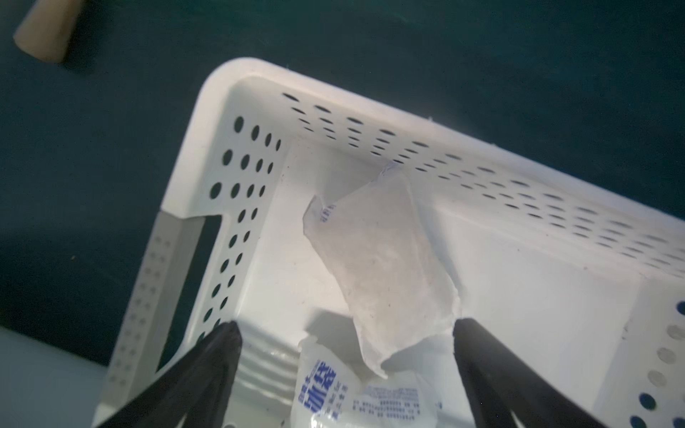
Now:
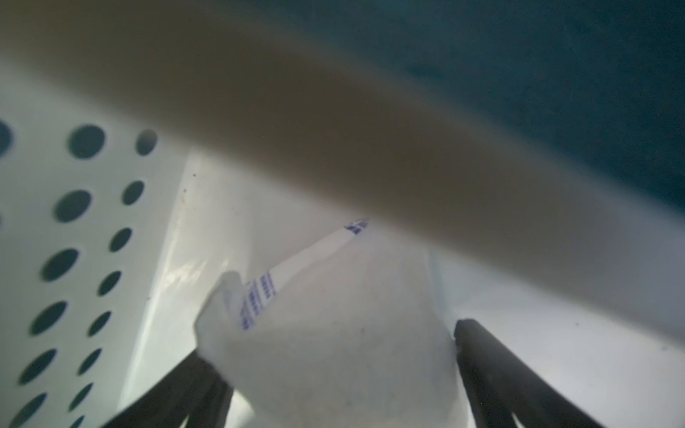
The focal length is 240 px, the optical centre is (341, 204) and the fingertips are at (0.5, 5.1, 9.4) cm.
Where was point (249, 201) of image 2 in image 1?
[321, 175]
